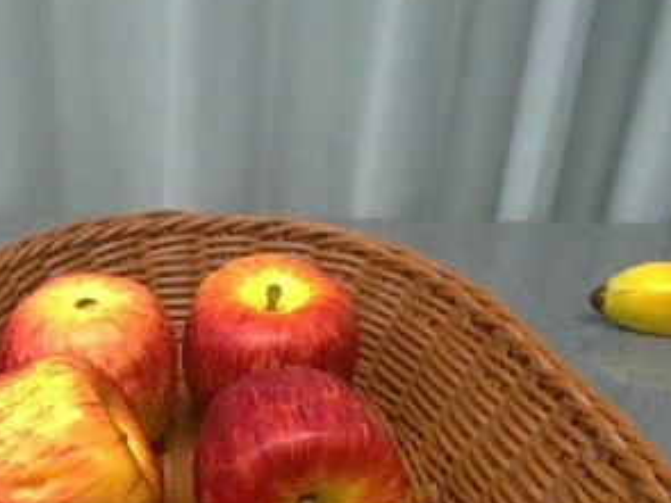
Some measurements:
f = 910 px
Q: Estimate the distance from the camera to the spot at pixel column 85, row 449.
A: 0.248 metres
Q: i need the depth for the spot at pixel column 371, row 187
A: 0.659 metres
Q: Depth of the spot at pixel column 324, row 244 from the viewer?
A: 0.427 metres
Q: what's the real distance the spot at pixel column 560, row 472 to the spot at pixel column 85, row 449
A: 0.153 metres
